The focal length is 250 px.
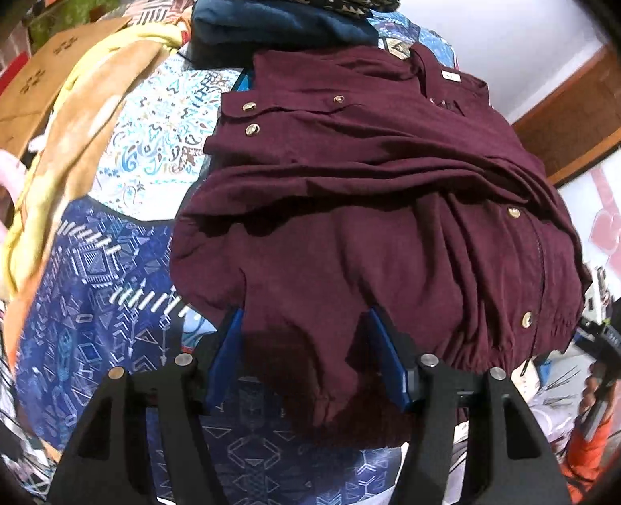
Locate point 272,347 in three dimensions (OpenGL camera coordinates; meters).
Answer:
(-0.019, -0.049, -0.120)

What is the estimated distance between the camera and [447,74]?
296 millimetres

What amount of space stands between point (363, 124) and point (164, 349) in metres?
0.217

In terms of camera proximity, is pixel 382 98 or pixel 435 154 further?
pixel 382 98

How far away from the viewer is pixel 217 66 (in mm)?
245

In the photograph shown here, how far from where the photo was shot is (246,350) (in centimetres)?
12.1

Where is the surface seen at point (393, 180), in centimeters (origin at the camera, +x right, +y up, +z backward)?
(5.4, 4.7, -14.8)

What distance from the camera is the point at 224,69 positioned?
9.30 inches

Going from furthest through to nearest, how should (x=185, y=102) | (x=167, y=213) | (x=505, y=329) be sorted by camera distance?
(x=185, y=102)
(x=167, y=213)
(x=505, y=329)

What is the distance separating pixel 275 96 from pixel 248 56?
4.83 inches

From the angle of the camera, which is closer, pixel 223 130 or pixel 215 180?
pixel 215 180

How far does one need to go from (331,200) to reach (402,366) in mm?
112

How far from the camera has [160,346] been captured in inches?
4.86

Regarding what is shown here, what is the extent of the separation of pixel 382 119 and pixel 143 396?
0.762 ft

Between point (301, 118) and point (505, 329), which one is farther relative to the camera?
point (301, 118)

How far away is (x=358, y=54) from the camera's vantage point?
236 mm

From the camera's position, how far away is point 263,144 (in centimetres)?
17.1

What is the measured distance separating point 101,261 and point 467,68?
216.4 cm

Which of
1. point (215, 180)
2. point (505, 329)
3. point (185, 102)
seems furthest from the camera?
point (185, 102)

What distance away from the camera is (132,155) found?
0.179 metres

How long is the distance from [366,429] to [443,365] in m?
0.066

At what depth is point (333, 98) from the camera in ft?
0.659

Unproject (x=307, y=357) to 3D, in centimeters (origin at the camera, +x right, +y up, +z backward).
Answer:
(-0.2, -5.3, -11.6)
